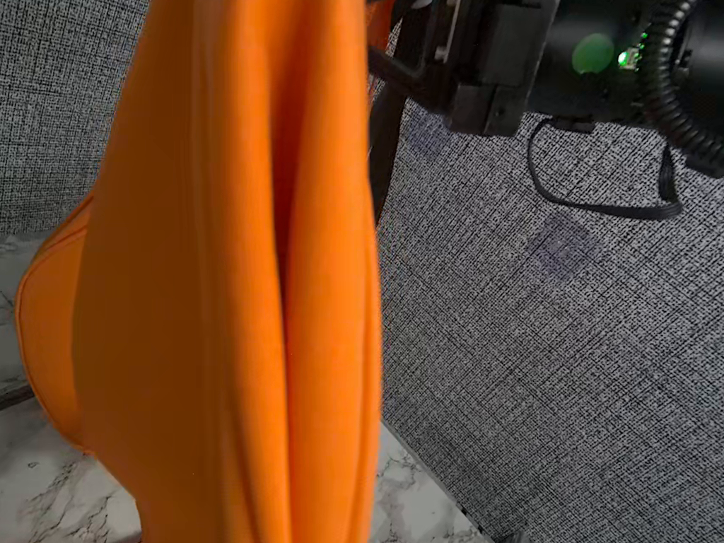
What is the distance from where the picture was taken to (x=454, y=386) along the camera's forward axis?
75.1 centimetres

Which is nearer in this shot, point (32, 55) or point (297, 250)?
point (297, 250)

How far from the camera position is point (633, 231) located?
62.3cm

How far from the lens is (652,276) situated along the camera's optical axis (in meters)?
0.623

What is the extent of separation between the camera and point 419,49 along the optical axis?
22.5cm

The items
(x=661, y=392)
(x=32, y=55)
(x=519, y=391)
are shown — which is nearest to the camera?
(x=32, y=55)

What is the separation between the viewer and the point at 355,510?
0.212ft

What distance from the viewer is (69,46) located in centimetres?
49.4

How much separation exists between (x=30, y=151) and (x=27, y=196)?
6.0 centimetres

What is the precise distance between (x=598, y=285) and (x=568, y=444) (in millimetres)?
207

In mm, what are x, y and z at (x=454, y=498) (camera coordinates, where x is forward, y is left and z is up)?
(781, -137, -335)

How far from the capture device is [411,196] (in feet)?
2.378

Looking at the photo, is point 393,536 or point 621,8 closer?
point 621,8

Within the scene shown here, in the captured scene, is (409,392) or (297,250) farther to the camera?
(409,392)

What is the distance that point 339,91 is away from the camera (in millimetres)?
68

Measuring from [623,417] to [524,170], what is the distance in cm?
31.6

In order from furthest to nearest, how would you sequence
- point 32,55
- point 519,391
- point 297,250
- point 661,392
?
point 519,391 → point 661,392 → point 32,55 → point 297,250

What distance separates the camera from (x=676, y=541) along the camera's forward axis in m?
0.660

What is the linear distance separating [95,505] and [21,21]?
1.502 feet

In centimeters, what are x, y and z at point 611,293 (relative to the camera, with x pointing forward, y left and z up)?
(64.4, -29.5, -2.6)

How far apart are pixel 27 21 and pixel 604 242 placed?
695 mm

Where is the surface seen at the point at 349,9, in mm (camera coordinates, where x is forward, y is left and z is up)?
(69, 2, 35)

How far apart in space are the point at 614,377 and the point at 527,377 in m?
0.099
